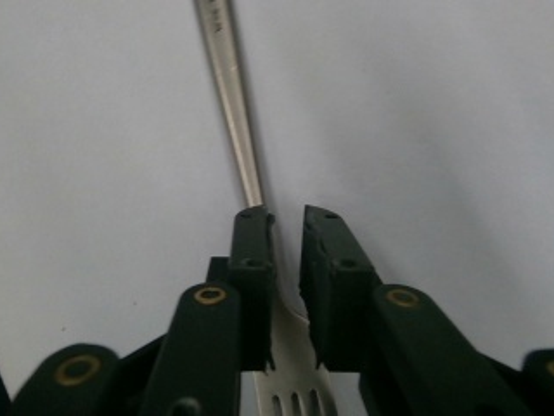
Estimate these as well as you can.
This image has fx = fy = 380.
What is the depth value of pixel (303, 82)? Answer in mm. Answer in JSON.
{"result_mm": 127}
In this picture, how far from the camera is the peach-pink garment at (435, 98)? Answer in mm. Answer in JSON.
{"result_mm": null}
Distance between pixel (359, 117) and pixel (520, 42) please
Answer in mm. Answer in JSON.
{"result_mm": 58}
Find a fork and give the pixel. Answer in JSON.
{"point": [241, 130]}
